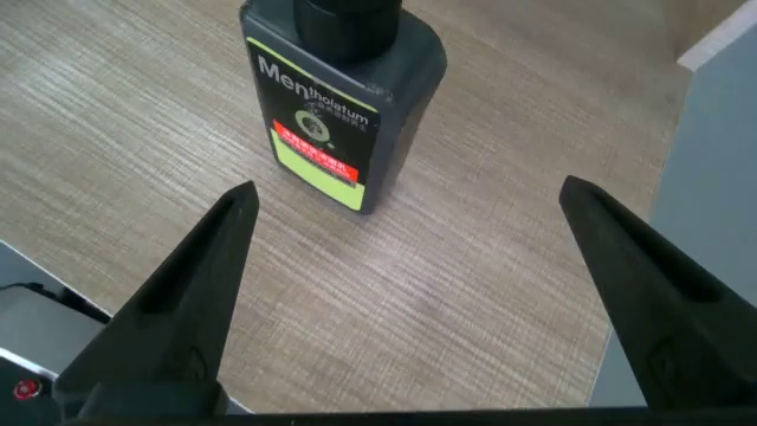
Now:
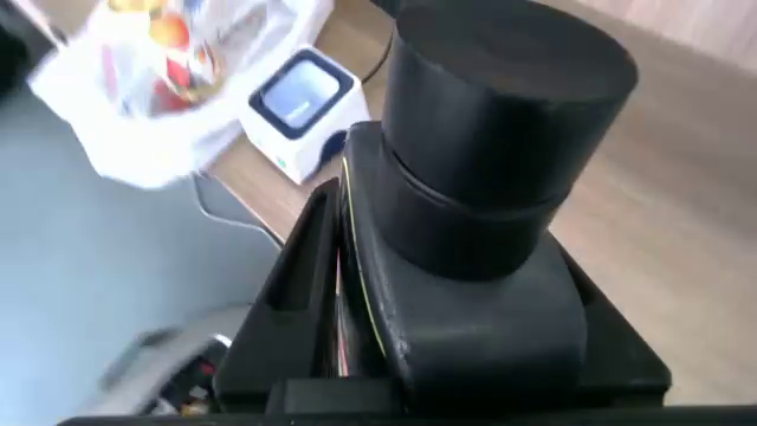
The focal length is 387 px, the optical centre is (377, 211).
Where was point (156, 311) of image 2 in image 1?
out of view
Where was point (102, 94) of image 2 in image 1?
out of view
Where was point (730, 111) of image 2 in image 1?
out of view
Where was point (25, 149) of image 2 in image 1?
out of view
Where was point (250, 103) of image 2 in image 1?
out of view
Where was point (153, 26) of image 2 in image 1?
out of view
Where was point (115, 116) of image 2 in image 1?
out of view
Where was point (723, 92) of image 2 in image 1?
out of view
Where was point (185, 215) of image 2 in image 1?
out of view
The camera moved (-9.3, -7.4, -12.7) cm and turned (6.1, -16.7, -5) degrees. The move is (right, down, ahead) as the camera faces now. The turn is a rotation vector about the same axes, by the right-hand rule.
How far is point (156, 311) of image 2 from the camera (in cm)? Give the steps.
Same point in image 1: out of view, so can't triangulate
Depth: about 110.4 cm
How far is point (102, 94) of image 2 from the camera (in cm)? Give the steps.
Same point in image 1: out of view, so can't triangulate
Depth: about 44.2 cm
